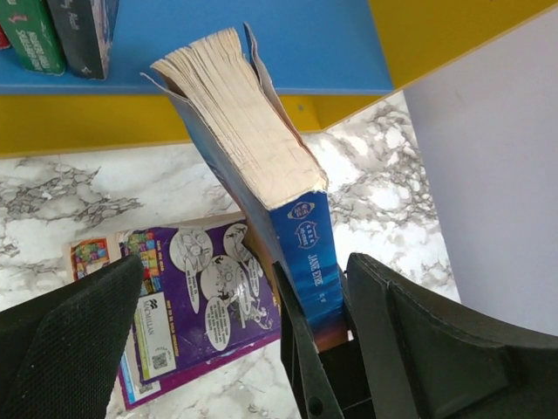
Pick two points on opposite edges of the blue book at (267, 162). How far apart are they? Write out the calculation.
True size ≈ 14.2 cm
Edge pixels: (190, 44), (340, 275)
Apparent size = √((340 − 190)² + (275 − 44)²) = 275 px
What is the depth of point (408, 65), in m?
0.445
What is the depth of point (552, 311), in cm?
63.5
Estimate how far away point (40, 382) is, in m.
0.079
